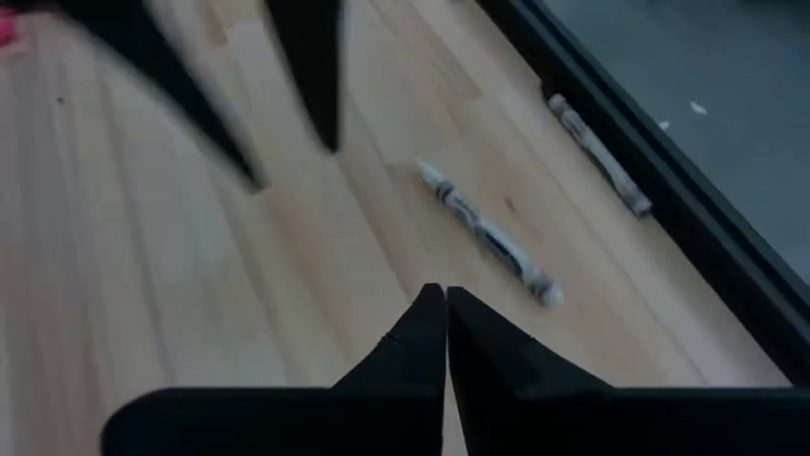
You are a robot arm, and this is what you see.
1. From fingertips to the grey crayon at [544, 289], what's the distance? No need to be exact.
Approximately 8 cm.
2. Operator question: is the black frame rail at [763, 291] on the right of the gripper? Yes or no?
Yes.
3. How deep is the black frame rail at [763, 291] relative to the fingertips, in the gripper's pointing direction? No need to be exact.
Approximately 5 cm.
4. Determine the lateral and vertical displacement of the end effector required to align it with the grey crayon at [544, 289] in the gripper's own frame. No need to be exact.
Right 5 cm, then down 3 cm.
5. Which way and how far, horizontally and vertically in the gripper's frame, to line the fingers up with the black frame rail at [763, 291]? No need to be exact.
Right 14 cm, then down 3 cm.
